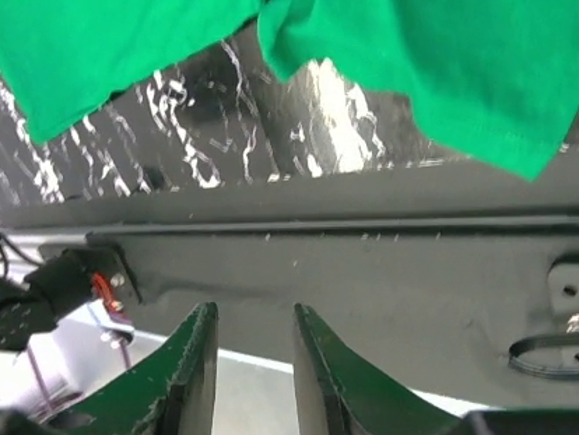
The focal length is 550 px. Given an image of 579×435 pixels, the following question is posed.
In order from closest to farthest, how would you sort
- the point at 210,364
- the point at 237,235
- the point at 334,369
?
the point at 334,369 → the point at 210,364 → the point at 237,235

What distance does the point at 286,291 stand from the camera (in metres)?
0.419

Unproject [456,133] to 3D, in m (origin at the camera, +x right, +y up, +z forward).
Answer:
(0.079, 0.040, 0.267)

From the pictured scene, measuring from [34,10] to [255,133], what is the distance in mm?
247

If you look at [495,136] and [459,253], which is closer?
[495,136]

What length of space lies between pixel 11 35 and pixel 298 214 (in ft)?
1.105

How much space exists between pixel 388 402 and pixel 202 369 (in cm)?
3.7

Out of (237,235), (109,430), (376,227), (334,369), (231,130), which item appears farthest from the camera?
(237,235)

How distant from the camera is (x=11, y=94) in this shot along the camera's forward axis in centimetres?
55.8

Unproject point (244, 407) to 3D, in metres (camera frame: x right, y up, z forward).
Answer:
(-0.046, -0.193, 0.547)

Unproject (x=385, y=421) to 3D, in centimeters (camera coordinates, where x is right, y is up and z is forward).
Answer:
(1.2, -2.6, 7.0)

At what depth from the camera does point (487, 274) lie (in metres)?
0.304

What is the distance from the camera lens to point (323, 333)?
0.116 metres

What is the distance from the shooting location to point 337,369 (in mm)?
95

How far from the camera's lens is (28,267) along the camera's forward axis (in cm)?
75.3

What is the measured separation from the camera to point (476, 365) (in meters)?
0.334

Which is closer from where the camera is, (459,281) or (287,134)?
(459,281)

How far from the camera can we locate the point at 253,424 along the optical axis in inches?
21.70

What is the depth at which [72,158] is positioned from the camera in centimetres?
54.2

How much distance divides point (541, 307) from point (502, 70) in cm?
12.6

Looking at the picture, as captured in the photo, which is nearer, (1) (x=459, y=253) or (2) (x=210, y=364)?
(2) (x=210, y=364)

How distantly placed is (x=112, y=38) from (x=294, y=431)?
0.376 metres

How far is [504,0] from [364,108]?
91 mm
